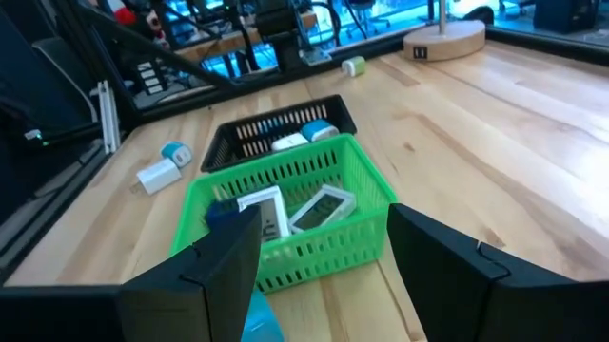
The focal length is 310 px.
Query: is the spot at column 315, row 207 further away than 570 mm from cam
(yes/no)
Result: no
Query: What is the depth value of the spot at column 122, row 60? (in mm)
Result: 1580
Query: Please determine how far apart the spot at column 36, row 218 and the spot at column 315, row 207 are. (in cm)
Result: 39.7
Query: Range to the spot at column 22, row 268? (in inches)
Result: 12.9
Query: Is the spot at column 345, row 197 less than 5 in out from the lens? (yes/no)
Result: no
